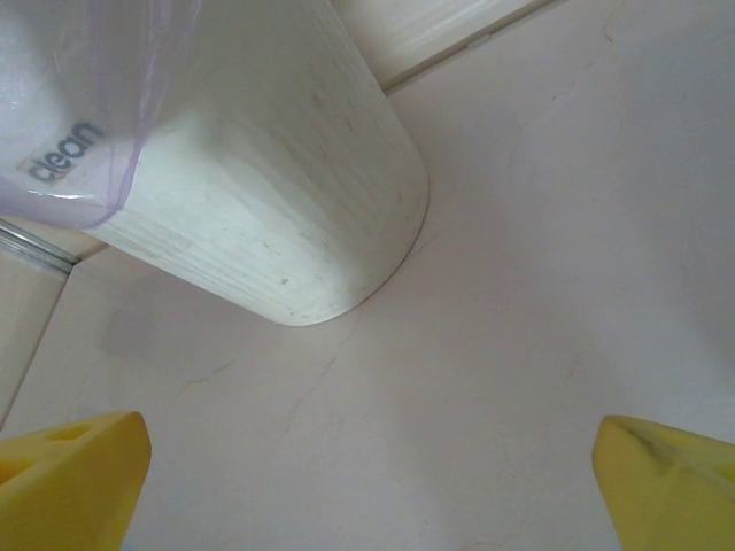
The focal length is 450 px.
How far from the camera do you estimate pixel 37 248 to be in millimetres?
798

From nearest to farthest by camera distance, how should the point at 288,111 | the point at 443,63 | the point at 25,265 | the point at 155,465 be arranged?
the point at 288,111
the point at 155,465
the point at 443,63
the point at 25,265

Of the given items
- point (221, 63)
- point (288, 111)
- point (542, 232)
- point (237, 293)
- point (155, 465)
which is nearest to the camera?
point (221, 63)

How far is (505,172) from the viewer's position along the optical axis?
0.360 meters

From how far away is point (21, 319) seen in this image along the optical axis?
0.763m

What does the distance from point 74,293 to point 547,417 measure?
30.14 inches

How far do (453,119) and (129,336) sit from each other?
46.7 centimetres

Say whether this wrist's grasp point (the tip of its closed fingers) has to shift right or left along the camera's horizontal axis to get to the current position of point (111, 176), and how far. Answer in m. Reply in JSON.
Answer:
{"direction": "left", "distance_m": 0.130}

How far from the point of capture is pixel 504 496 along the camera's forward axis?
25.0cm

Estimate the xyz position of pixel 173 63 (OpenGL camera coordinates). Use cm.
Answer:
(-9.3, 10.3, -21.7)

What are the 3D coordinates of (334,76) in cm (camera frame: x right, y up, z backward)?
(-1.8, 11.8, -26.7)

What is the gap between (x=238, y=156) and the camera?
0.253 metres

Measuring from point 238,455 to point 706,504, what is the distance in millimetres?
364

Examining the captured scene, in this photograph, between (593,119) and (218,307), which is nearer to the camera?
(593,119)

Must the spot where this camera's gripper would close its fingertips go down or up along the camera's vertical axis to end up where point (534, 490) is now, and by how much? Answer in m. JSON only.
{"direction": "down", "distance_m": 0.084}

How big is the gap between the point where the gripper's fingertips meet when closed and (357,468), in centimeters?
23.6

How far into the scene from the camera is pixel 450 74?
0.463 metres

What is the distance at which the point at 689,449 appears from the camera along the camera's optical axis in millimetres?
75

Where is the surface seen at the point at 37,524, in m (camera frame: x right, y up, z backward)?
(-0.048, -0.036, -0.066)

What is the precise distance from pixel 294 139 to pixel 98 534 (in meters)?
0.231

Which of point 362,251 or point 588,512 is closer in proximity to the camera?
point 588,512

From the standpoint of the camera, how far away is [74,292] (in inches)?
29.40

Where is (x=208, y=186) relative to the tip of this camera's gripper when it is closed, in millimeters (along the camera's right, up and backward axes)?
(-89, 84, -159)

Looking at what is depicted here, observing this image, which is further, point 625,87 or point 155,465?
point 155,465

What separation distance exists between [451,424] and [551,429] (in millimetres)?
61

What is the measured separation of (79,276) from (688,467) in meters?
0.879

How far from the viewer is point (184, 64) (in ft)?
0.716
